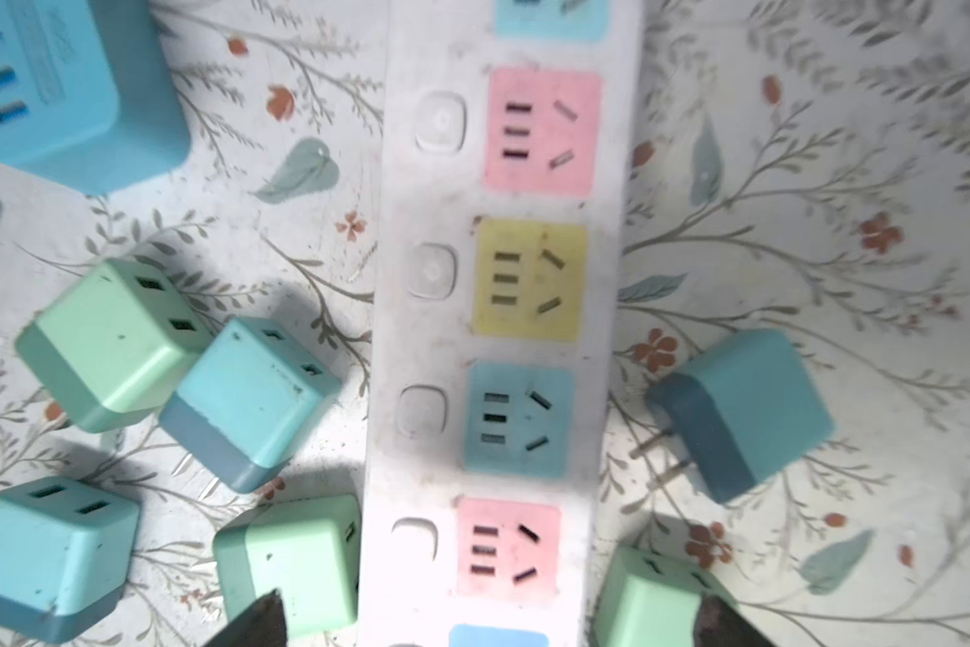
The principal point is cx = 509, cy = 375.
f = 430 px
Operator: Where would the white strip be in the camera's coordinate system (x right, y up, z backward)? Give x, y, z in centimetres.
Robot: (-1.9, 0.8, -13.8)
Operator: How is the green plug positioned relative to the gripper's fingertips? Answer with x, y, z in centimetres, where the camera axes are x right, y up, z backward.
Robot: (5.4, -3.5, -5.4)
